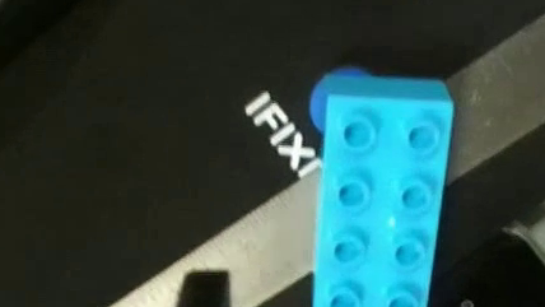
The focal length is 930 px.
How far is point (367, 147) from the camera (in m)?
0.223
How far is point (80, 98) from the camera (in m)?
0.226
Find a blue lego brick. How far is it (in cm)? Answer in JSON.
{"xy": [387, 140], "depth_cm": 22.5}
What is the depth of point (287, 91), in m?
0.229
